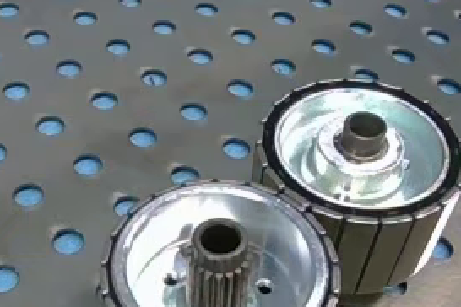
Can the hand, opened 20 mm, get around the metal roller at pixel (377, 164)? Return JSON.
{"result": false}
